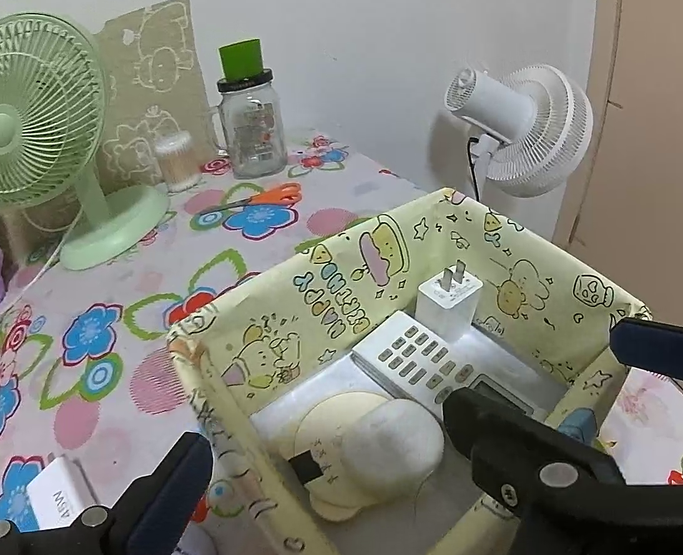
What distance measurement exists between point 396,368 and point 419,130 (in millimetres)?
675

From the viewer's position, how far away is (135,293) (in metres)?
0.35

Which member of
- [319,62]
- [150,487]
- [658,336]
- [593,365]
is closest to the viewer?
[150,487]

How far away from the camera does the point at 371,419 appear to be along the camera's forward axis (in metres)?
0.18

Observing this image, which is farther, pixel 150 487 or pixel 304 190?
pixel 304 190

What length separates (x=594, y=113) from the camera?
0.90m

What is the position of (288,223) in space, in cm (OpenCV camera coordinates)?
(-5.6, -5.7, 40.3)

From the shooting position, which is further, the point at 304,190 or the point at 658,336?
the point at 304,190

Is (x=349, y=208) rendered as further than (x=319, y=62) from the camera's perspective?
No

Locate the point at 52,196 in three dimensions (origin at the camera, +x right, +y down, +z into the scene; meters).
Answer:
(-0.314, -0.100, 0.326)

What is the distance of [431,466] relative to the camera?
0.553 feet

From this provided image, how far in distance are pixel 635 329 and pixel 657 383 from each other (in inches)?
6.98

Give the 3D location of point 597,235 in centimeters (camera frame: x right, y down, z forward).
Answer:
(83.4, -16.7, 105.7)

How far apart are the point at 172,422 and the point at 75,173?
28.3 centimetres

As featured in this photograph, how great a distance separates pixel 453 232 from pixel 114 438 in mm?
282

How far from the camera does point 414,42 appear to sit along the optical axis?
635mm

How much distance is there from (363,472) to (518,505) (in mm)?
130

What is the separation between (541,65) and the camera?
1.986 feet

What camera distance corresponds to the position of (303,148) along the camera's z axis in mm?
565

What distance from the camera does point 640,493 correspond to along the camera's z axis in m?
0.04

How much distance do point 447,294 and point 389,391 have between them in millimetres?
70

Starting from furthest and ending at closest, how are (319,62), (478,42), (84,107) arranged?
(478,42) → (319,62) → (84,107)

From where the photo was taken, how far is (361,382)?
0.24 metres
